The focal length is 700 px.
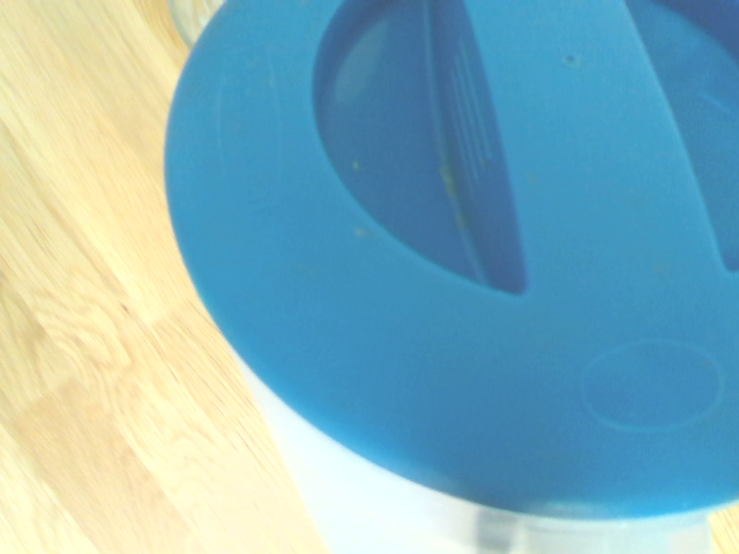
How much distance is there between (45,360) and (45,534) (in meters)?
0.105

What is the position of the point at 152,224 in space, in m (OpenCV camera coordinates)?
(-0.134, -0.029, 0.432)

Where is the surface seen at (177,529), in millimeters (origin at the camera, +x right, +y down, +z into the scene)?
(-117, 157, 429)

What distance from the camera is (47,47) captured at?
0.424 m

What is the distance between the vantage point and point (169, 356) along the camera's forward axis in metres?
0.431

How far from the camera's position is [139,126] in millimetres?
430

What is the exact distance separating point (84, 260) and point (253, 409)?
137mm

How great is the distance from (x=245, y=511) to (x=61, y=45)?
0.304 meters

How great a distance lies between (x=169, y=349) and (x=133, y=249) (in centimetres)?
6.5

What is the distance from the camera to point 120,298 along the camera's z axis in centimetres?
43.0

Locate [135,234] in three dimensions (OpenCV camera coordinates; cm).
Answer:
(-14.4, -2.2, 43.1)

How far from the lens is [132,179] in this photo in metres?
0.431

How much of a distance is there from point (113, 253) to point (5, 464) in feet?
0.465

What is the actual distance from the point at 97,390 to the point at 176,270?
0.086m

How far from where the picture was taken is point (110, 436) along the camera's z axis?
0.427 metres

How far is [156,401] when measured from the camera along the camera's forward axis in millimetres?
429

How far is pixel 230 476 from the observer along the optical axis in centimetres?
43.2

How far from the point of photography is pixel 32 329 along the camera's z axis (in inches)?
16.73
